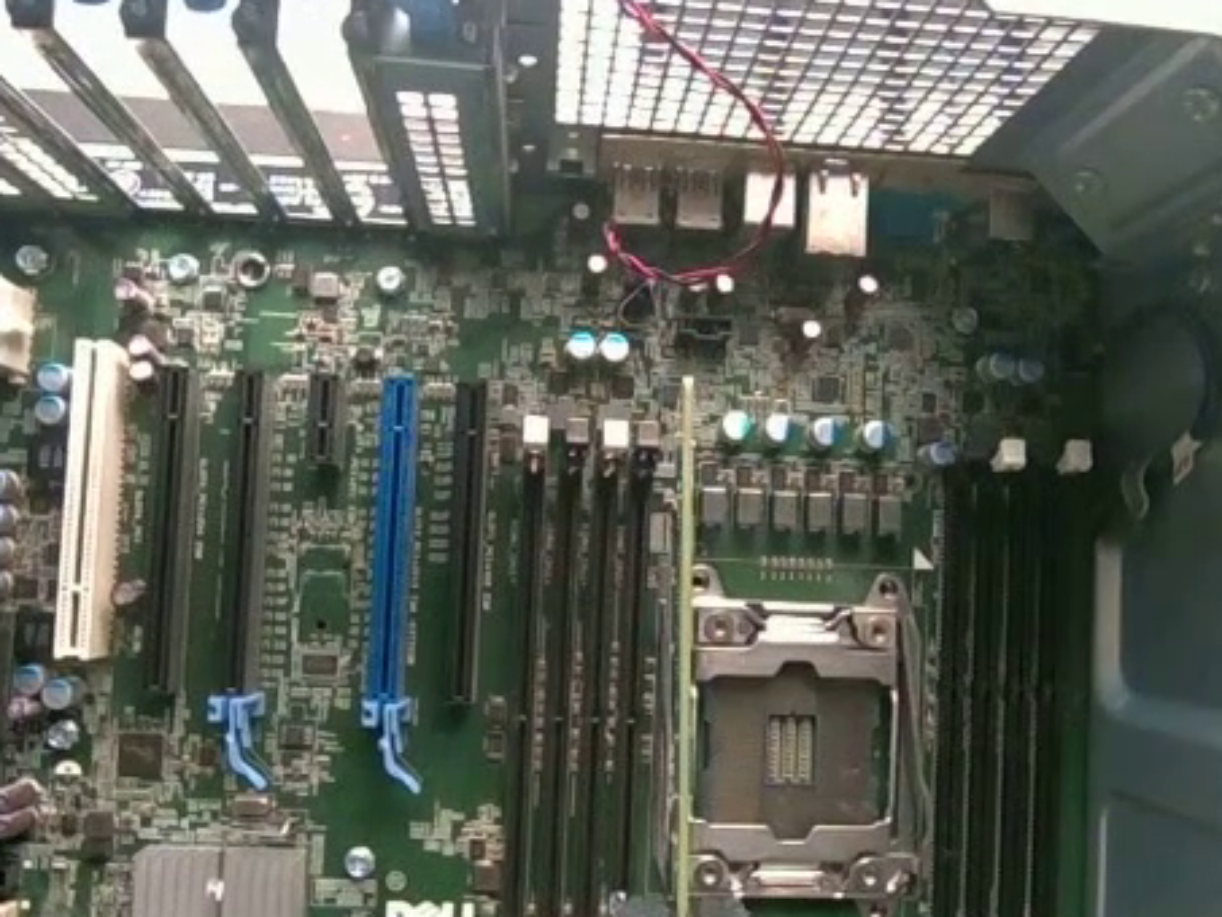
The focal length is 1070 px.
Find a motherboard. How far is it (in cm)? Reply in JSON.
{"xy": [478, 602], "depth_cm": 30.5}
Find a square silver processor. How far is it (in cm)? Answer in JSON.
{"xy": [219, 912], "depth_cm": 29.0}
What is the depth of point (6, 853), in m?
0.291
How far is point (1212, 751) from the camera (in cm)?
26.5
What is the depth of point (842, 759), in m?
0.311
